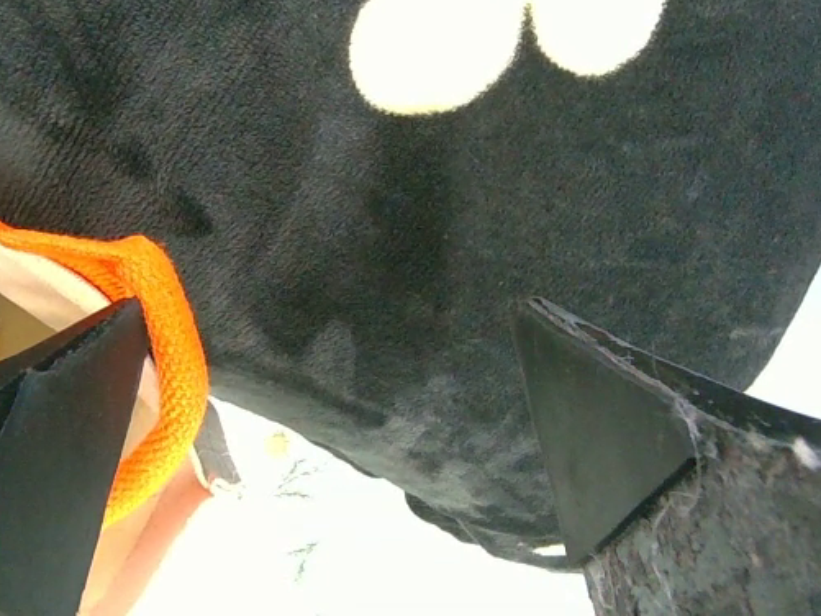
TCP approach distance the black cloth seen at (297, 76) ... 6.3 centimeters
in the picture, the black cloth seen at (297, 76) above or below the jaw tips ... above
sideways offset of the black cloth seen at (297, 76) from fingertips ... 1.0 centimeters left
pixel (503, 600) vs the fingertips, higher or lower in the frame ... lower
